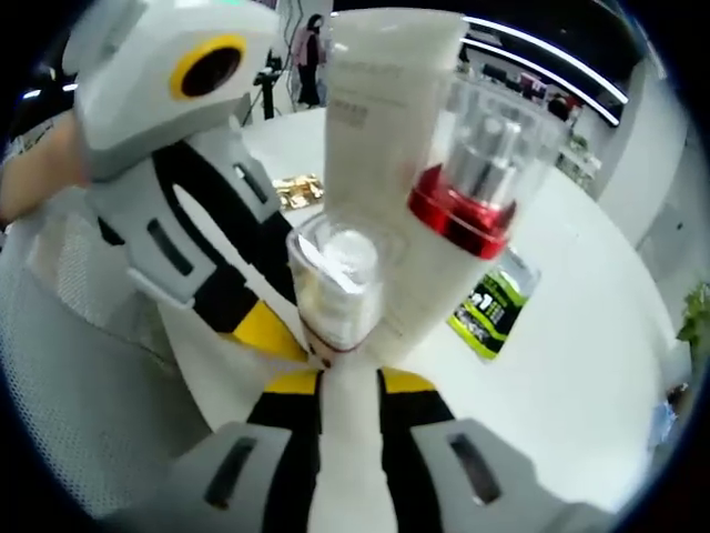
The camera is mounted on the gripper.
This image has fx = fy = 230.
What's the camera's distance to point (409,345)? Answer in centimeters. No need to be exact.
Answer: It's 12 cm away.
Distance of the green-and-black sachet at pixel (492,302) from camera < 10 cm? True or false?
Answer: false
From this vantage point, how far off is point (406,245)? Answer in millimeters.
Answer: Roughly 83 mm.
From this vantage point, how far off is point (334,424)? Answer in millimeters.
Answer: Roughly 125 mm.
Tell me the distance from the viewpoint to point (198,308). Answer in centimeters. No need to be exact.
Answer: Roughly 7 cm from the viewpoint.
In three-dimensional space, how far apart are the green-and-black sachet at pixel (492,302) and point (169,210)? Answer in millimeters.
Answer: Best guess: 243 mm.
